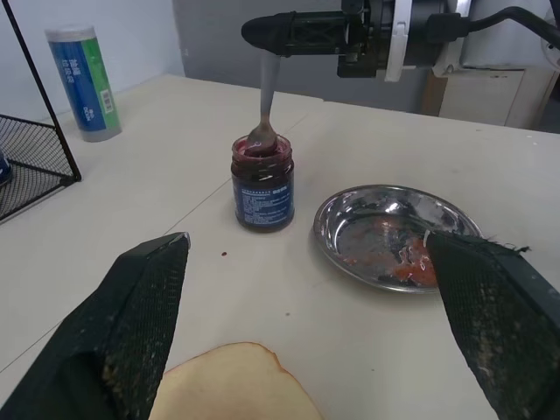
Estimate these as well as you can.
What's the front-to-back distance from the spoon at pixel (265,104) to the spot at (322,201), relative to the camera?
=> Around 7.5 centimeters, I think.
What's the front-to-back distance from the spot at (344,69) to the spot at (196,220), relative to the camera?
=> Around 10.9 centimeters, I think.
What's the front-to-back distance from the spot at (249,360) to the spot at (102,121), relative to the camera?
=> Around 27.6 centimeters, I think.
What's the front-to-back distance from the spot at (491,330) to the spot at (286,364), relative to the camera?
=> Around 14.6 centimeters, I think.
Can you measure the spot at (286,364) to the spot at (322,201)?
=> About 18.4 centimeters, straight-line.
